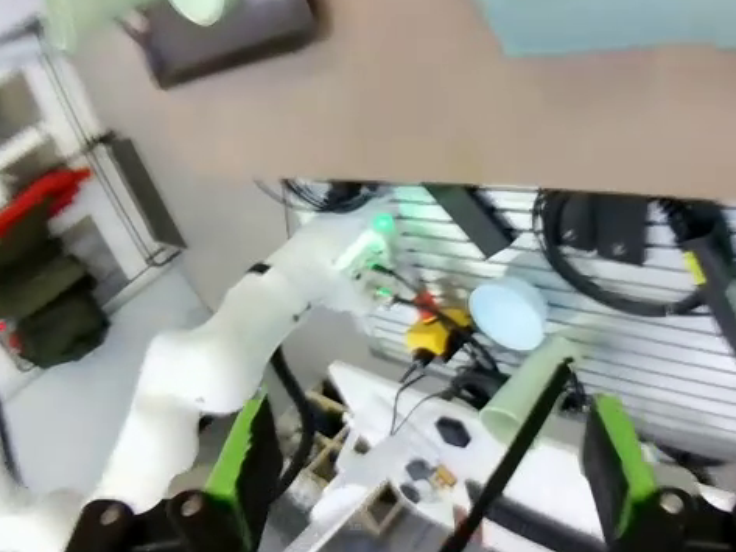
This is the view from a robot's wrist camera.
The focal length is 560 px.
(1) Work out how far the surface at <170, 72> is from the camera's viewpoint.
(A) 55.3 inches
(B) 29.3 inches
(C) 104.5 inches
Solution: (B)
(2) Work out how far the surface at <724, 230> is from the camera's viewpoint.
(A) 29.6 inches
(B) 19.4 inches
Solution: (B)
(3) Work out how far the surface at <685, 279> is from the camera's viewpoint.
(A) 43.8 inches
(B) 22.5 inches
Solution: (B)
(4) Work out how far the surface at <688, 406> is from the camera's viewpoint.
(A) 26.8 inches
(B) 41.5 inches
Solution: (A)
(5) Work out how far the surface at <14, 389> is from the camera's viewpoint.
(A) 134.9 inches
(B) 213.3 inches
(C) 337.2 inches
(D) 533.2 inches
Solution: (A)
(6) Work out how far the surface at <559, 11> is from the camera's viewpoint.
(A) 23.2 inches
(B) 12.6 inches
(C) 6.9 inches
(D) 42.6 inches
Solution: (B)
